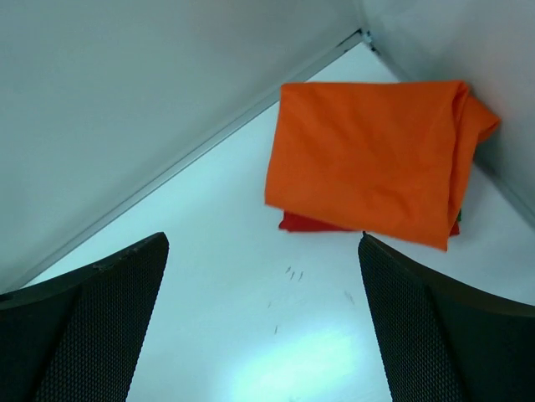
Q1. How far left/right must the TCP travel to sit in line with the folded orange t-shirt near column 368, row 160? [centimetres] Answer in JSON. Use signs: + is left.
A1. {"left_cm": -12.1}

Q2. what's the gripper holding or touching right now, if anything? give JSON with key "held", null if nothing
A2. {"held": null}

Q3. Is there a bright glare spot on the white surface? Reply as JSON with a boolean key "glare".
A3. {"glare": true}

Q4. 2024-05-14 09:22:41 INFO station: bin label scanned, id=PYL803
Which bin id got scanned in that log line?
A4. The scanned bin id is PYL803.

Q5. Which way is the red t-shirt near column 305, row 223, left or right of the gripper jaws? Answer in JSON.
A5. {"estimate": "right"}

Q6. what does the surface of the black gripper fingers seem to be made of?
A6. They look like black plastic or rubber with a fine textured surface.

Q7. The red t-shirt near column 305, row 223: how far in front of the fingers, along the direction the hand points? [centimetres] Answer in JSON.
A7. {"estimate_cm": 19.8}

